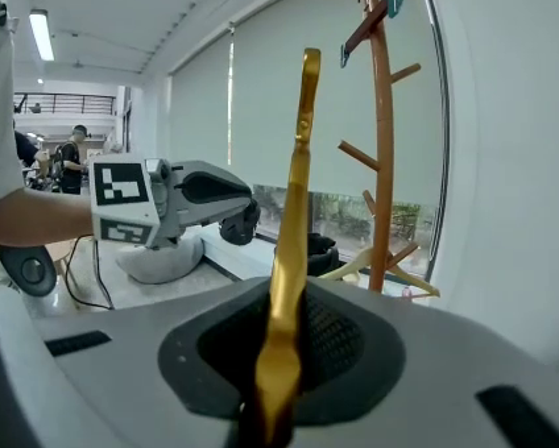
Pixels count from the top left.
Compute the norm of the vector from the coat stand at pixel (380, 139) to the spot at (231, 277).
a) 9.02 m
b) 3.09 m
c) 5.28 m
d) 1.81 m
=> d
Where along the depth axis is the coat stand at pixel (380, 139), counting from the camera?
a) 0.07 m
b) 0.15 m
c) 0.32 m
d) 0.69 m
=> c
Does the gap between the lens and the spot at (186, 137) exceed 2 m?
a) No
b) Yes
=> b
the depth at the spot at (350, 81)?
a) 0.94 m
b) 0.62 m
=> a
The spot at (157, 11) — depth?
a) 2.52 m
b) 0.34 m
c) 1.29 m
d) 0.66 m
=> c
